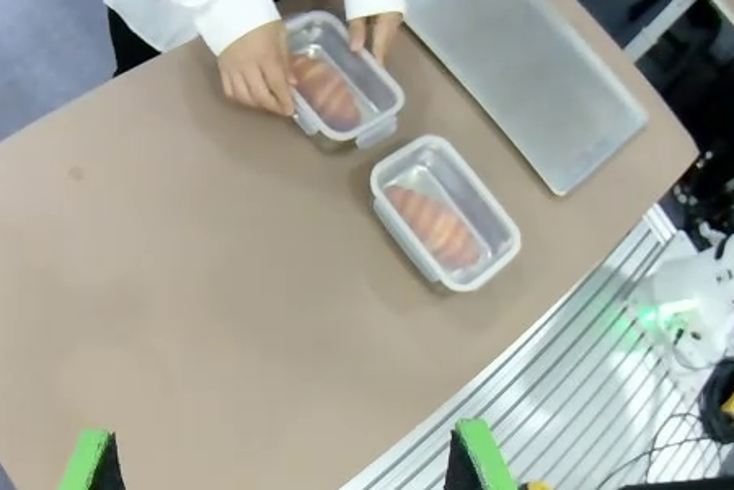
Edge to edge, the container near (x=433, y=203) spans 196 mm.
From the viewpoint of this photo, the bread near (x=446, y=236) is 720 mm away.
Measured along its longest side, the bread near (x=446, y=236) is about 129 mm.
